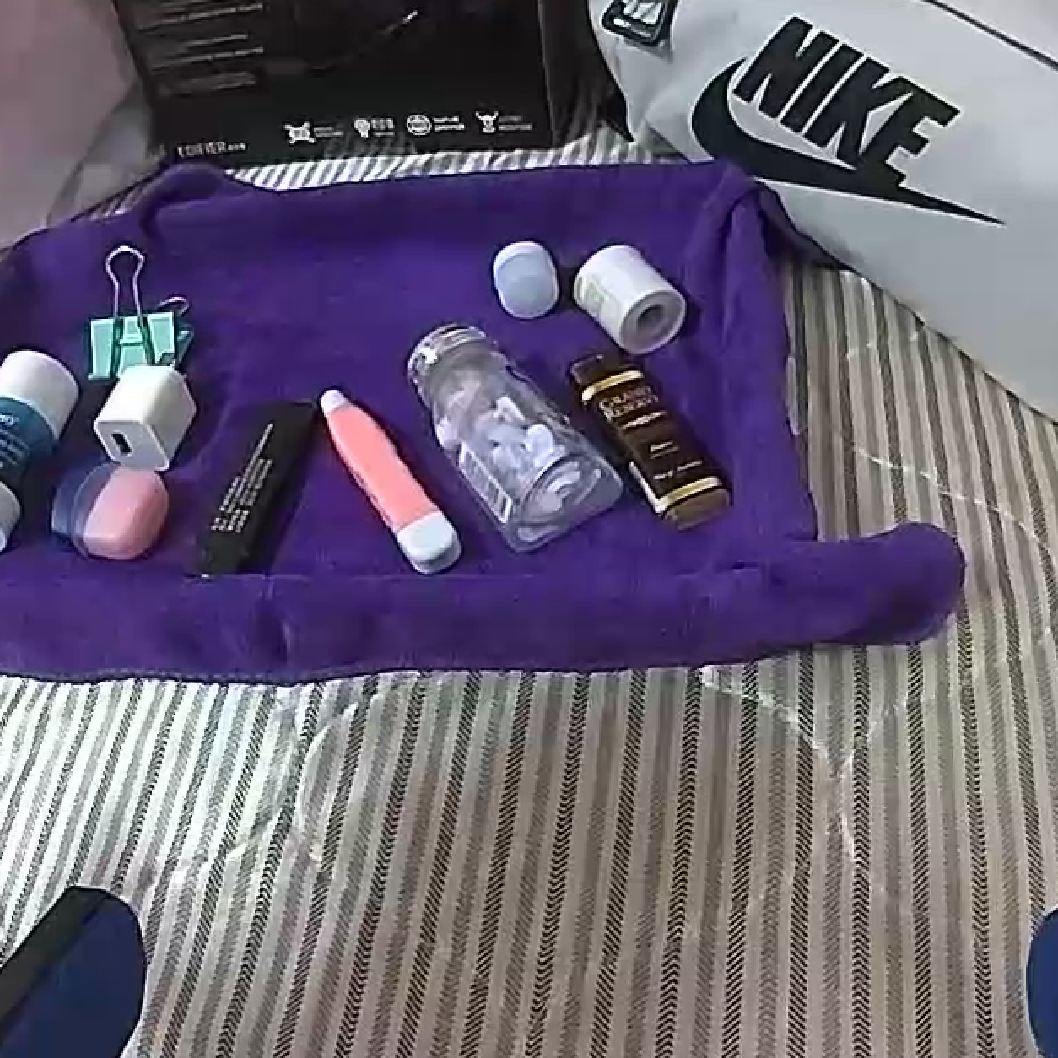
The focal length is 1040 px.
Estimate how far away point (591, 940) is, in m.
0.26
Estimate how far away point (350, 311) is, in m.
0.40
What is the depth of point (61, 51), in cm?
40.6
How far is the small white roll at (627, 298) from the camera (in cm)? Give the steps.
True span ~ 4.1 cm
Edges: (588, 259), (669, 340)
Span in pixels = sqrt((669 - 588)**2 + (340 - 259)**2) = 115 px
Depth = focal length * true span / span in pixels = 1040 * 4.1 / 115 = 37.1 cm
